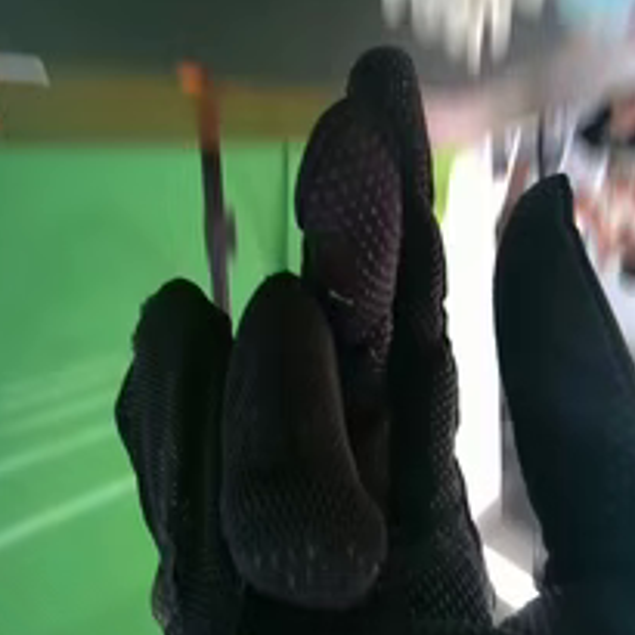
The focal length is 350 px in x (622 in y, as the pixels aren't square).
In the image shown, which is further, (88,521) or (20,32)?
(88,521)

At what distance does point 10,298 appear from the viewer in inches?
36.32

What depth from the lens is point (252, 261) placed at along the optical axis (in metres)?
1.243

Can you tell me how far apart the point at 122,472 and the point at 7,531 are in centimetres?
28.6

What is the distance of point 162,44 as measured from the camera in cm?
20.4

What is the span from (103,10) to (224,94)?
0.113 meters

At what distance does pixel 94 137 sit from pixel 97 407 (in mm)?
915

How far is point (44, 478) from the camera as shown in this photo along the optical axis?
0.978m

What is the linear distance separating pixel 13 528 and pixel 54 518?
91 mm

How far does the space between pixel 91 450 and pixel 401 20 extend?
113.9cm

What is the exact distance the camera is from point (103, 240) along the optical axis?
3.389 ft

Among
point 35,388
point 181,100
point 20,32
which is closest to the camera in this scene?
point 20,32

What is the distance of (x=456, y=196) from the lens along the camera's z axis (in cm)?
280.5

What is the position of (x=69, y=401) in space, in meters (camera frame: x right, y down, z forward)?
(-0.727, 0.138, 1.002)

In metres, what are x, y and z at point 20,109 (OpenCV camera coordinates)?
(-0.205, -0.080, 0.234)

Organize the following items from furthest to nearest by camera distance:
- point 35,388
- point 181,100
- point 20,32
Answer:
1. point 35,388
2. point 181,100
3. point 20,32

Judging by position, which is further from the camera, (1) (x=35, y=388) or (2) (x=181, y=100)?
(1) (x=35, y=388)

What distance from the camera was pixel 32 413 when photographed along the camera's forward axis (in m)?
0.958

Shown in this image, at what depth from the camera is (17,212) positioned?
3.021ft

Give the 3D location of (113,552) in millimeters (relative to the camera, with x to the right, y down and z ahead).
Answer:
(-639, 414, 1070)

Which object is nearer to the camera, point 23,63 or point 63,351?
point 23,63

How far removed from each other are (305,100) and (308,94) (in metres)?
0.012

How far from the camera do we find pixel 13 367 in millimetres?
932
